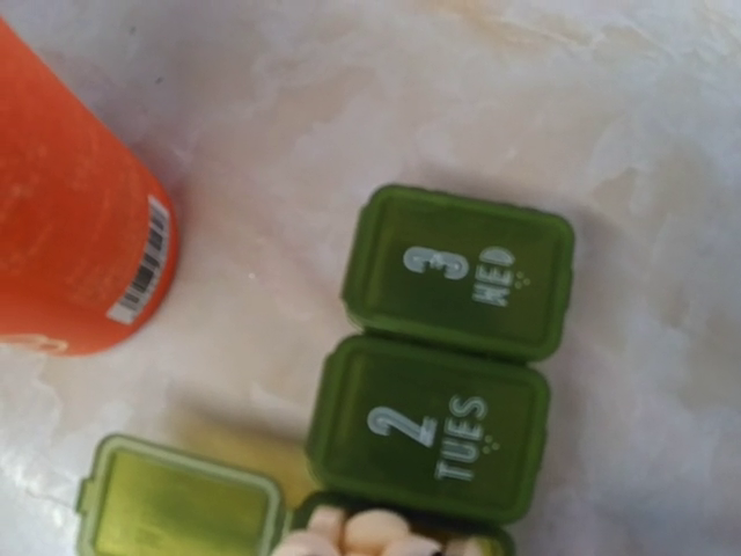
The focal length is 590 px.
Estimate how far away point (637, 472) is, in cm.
12.0
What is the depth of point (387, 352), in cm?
10.6
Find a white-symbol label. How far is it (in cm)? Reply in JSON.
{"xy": [420, 260], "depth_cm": 10.8}
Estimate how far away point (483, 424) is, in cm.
10.1
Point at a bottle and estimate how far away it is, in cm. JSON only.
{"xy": [88, 232], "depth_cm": 9.9}
